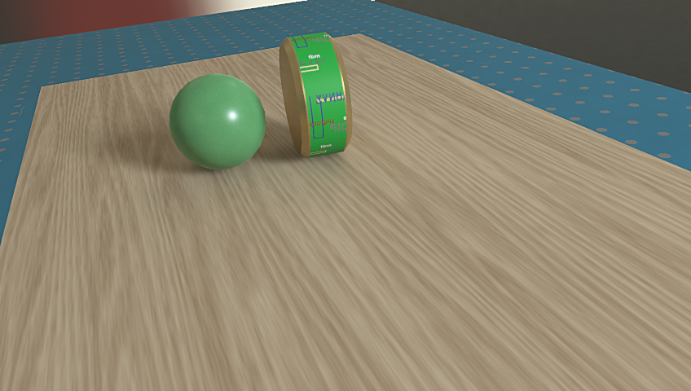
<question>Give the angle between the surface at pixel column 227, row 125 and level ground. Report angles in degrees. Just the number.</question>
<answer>77</answer>
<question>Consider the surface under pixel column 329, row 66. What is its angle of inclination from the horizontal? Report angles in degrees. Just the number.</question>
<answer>48</answer>
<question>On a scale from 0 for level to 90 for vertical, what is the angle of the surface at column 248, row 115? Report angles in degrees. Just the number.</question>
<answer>75</answer>
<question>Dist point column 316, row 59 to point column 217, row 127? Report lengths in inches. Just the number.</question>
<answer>3</answer>
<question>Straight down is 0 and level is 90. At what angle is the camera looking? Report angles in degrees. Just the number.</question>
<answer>64</answer>
